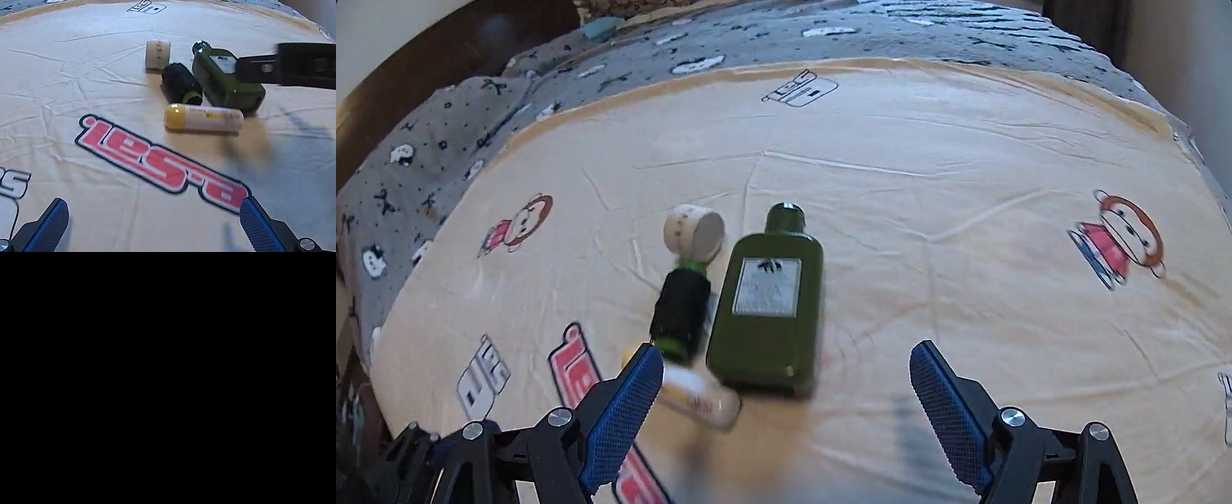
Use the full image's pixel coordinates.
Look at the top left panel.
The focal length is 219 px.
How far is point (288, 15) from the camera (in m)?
0.493
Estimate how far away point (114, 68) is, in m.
0.233
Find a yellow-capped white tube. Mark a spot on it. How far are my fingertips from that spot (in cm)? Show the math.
Where the fingertips would meet: at (155, 196), depth ≈ 13.1 cm
Yellow-capped white tube: at (203, 118), depth ≈ 17.1 cm
Forward = object depth - fingertip depth = 17.1 - 13.1 = 4.0 cm
Right of the fingertips ≈ 3.8 cm
Down from the fingertips ≈ -5.1 cm
Distance = √(forward² + right² + down²) = √(4.0² + 3.8² + (-5.1)²) = 7.5 cm
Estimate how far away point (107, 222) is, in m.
0.124
